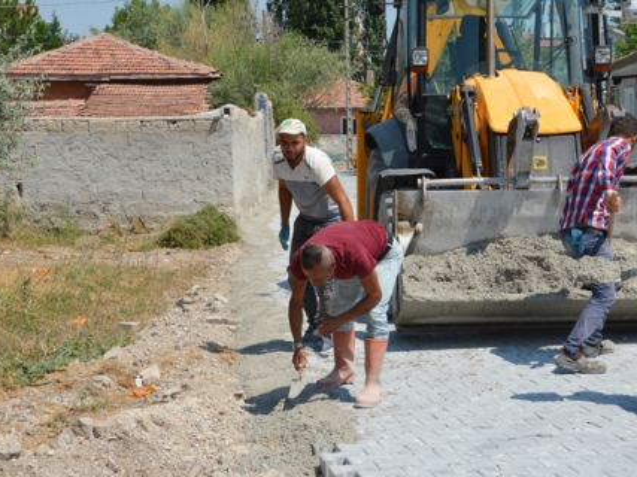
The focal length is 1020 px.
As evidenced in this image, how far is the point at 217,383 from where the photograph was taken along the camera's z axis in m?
6.94

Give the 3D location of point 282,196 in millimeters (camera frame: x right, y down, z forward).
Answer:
(-283, -337, 8135)

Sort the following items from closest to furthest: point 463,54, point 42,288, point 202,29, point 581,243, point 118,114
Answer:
point 581,243
point 463,54
point 42,288
point 118,114
point 202,29

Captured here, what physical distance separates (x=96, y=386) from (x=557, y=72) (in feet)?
16.3

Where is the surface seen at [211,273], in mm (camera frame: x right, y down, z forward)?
(-1312, 429, 12578)

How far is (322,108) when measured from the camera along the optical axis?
2116 inches

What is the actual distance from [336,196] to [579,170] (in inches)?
68.4

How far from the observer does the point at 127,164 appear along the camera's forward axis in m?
15.8

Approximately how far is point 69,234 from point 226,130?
2841 mm

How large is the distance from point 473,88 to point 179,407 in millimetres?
3905

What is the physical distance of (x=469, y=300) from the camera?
764 cm

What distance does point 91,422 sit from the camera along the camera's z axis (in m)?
5.77

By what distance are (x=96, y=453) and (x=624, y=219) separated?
4624 millimetres

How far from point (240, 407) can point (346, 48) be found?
38548 mm

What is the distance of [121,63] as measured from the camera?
2881cm

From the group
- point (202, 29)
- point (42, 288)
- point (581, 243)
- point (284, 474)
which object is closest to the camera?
point (284, 474)

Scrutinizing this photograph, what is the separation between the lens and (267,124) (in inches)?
1072

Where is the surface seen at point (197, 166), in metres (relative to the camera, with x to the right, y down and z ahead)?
(-1.85, -1.11, 15.79)

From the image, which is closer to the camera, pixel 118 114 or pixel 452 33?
pixel 452 33

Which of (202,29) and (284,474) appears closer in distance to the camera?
(284,474)

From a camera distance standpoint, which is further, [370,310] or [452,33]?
[452,33]

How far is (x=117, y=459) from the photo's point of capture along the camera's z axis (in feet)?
18.0

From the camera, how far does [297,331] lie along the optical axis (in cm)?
637
